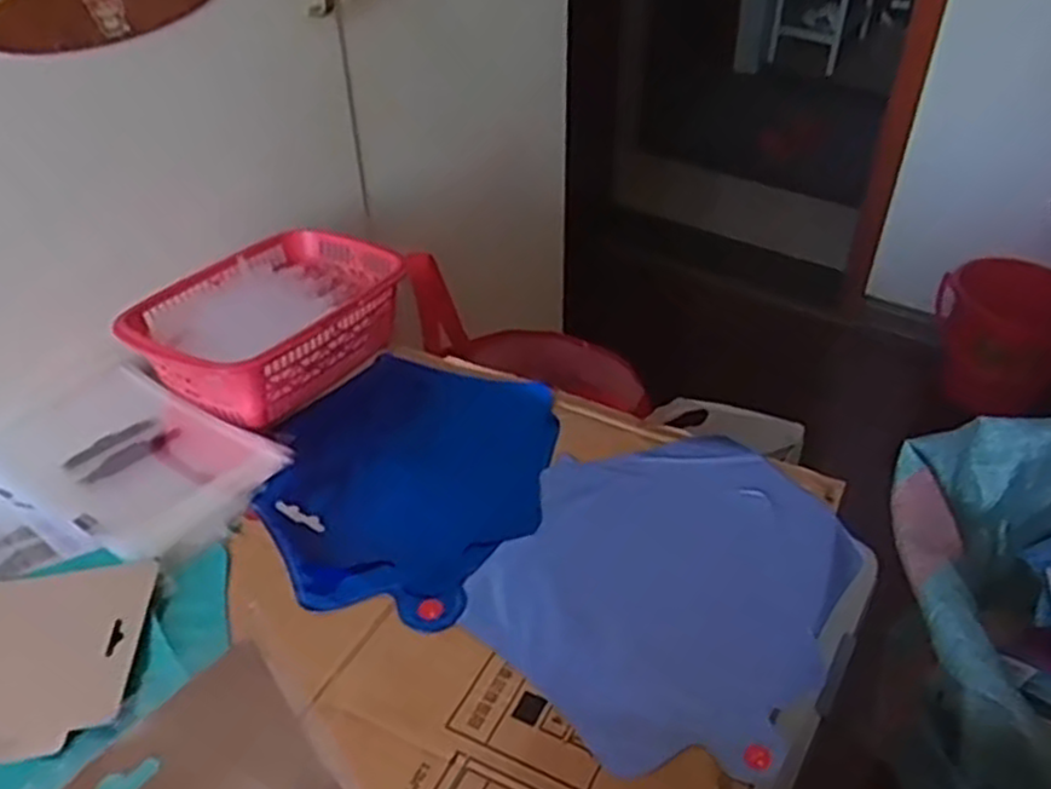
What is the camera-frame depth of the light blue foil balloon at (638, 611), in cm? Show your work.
Edges: (485, 560), (780, 766)
True size parallel to the image plane: about 25.4 cm
Size in pixels = sqrt((780 - 485)^2 + (766 - 560)^2) = 360 px
Focal length: about 840 px
Depth = focal length * true size / size in pixels = 840 * 25.4 / 360 = 59.3 cm
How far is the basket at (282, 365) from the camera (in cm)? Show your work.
Edges: (164, 385), (402, 258)
True size parallel to the image plane: about 23.2 cm
Size in pixels = sqrt((402 - 164)^2 + (385 - 258)^2) = 270 px
Depth = focal length * true size / size in pixels = 840 * 23.2 / 270 = 72.2 cm
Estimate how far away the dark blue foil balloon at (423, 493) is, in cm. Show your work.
Edges: (271, 479), (535, 530)
True size parallel to the image plane: about 20.7 cm
Size in pixels = sqrt((535 - 271)^2 + (530 - 479)^2) = 269 px
Depth = focal length * true size / size in pixels = 840 * 20.7 / 269 = 64.6 cm
